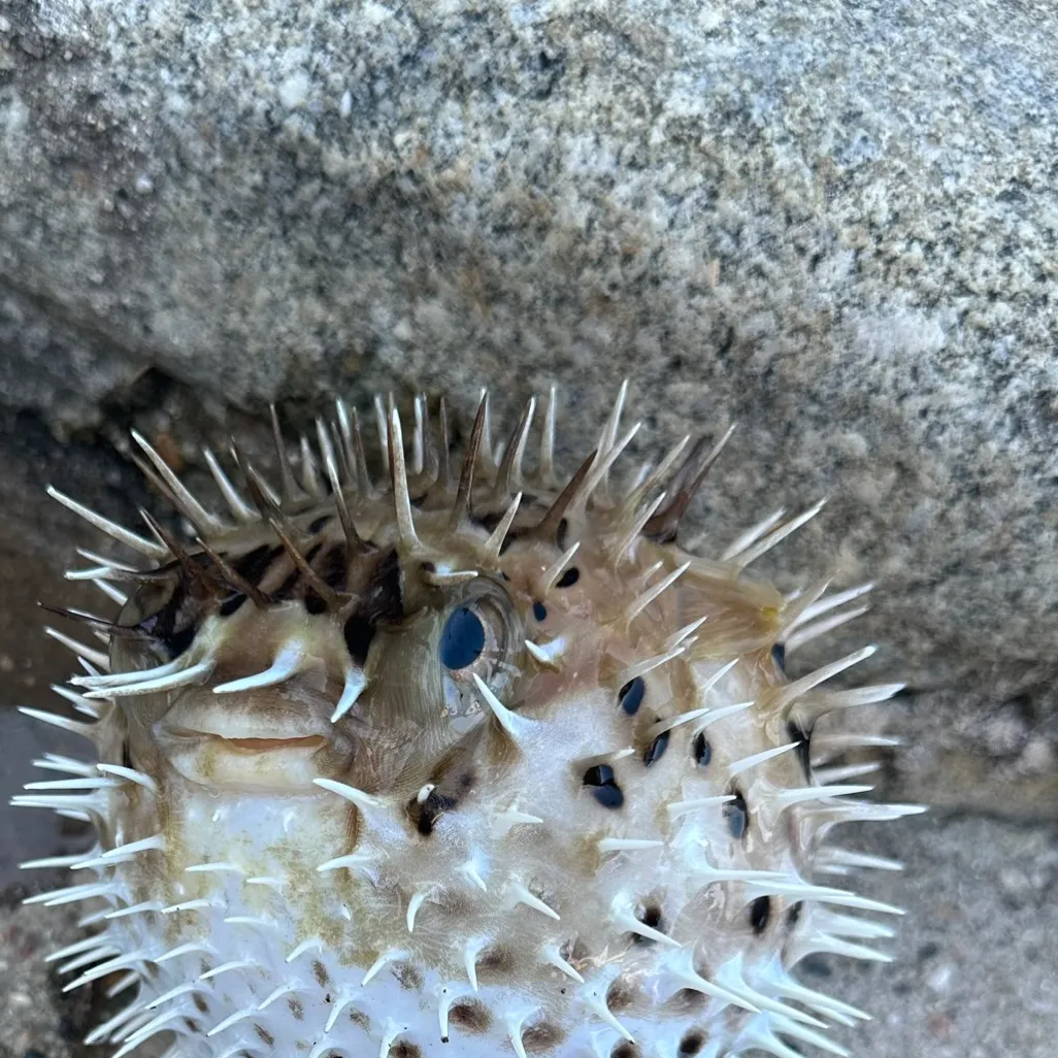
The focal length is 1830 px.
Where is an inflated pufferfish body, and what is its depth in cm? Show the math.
Position in the image: (461, 814)
Edges: (77, 572), (838, 1049)
Size in the image = sqrt((838 - 77)^2 + (1049 - 572)^2) = 898 px
Physical size ≈ 13.4 cm
Depth = focal length * physical size / size in the image = 1830 * 13.4 / 898 = 27.3 cm
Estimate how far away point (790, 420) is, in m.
0.335
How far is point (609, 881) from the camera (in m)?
0.263
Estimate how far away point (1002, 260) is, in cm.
31.3
